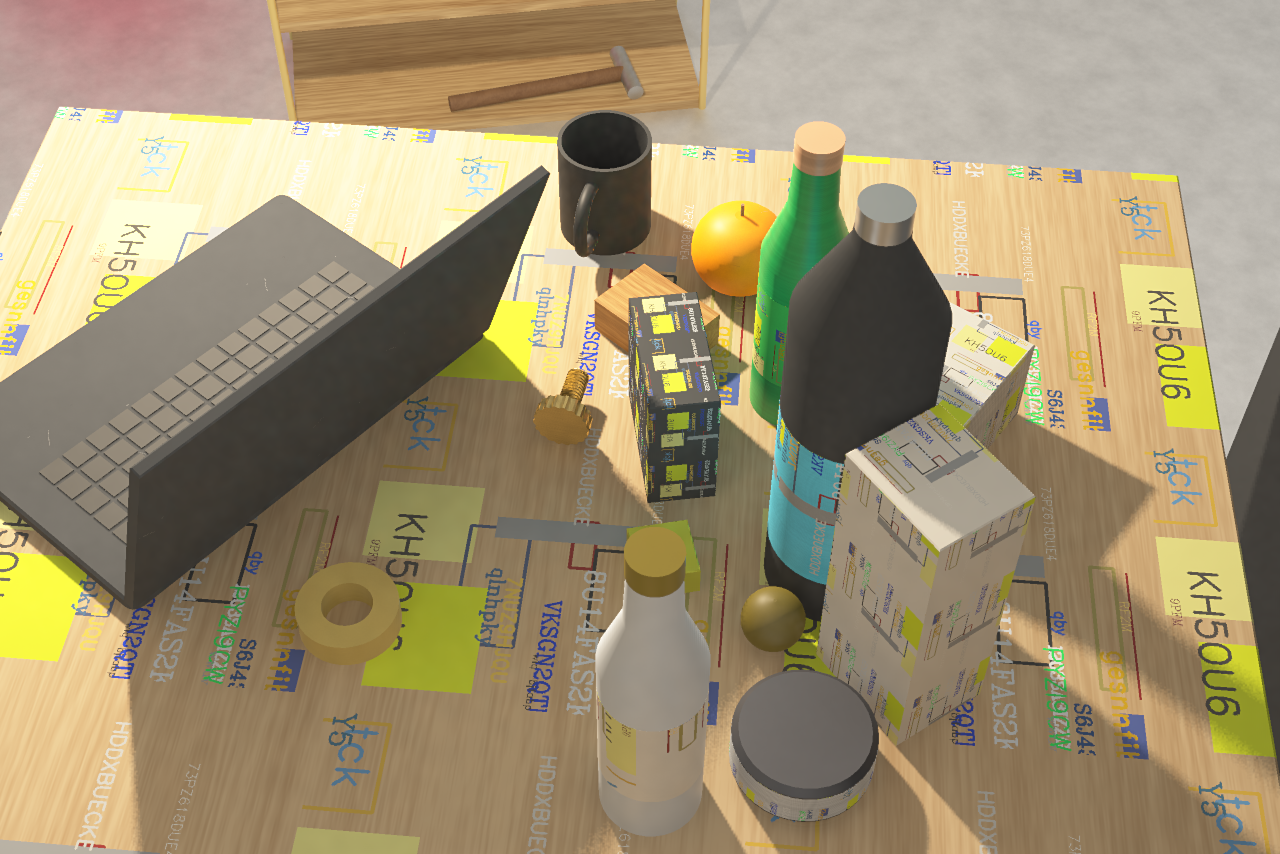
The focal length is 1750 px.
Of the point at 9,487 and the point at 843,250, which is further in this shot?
the point at 9,487

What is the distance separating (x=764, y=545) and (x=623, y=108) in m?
1.81

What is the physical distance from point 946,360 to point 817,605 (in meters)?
0.19

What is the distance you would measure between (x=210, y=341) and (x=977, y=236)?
570 mm

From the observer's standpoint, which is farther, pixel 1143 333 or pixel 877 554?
pixel 1143 333

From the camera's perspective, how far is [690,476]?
1137 mm

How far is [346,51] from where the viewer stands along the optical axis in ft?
9.60

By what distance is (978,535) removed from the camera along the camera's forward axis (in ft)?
2.96

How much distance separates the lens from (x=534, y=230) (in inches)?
52.09

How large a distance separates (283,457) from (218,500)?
5.5cm

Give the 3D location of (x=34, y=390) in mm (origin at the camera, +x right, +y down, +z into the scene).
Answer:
(-415, -25, 1199)

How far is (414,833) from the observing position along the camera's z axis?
996 millimetres

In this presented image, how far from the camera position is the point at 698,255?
1.25 meters

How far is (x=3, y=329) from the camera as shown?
1253 millimetres

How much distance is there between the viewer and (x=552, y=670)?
1068mm

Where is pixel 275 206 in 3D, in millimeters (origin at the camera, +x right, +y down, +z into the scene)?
(-275, -166, 1321)

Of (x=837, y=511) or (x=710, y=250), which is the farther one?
(x=710, y=250)
